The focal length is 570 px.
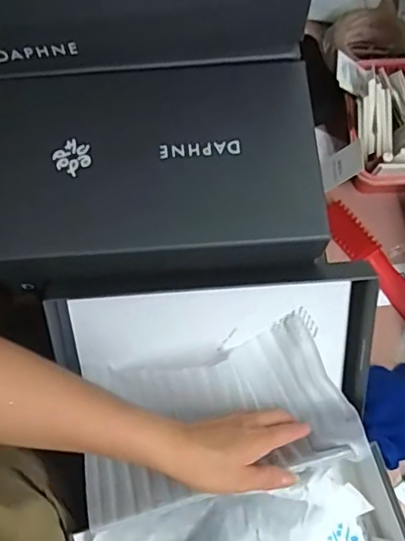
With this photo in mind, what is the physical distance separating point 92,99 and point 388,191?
0.380 m

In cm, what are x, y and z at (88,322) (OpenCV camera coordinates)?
(-10.6, 4.9, 51.9)

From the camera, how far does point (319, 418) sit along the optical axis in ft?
1.780

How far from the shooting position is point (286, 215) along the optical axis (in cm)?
48.5

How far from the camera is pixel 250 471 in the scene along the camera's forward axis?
465 mm

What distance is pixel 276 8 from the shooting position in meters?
0.496

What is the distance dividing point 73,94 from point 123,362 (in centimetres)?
26.0

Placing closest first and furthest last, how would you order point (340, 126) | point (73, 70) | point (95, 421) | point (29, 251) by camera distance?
point (95, 421), point (29, 251), point (73, 70), point (340, 126)

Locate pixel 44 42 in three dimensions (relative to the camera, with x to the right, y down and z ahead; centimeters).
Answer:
(-13.7, -19.6, 50.5)

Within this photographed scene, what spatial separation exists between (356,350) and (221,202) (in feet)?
0.672

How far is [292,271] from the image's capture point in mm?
538

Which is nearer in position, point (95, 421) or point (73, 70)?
point (95, 421)

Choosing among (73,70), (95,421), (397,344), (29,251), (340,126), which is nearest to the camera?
(95,421)

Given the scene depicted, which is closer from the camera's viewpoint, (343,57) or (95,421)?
(95,421)

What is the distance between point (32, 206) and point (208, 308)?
17.9 centimetres

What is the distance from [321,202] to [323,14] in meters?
0.407

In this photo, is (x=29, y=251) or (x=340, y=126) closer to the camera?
(x=29, y=251)

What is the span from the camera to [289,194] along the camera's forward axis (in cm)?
48.9

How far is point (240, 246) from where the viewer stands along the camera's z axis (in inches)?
19.09

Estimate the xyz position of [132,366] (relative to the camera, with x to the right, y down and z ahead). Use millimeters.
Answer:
(-72, 98, 570)

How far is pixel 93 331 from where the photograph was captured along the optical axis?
52.9cm

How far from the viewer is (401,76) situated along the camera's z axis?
0.677 m

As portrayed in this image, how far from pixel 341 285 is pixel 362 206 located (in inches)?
8.66
